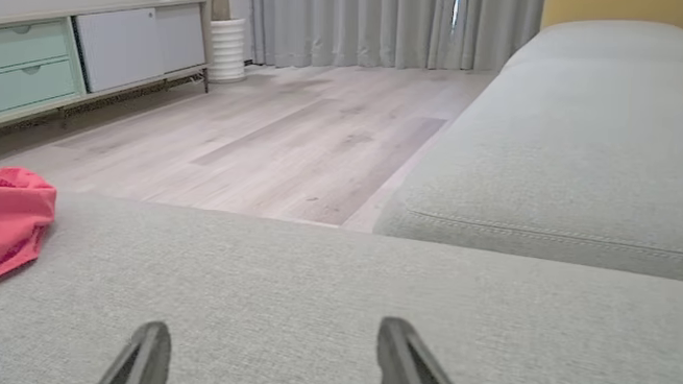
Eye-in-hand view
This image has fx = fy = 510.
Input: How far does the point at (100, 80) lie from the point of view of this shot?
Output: 2.38m
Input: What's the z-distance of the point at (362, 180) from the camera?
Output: 1.69m
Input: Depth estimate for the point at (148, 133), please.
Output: 2.33m
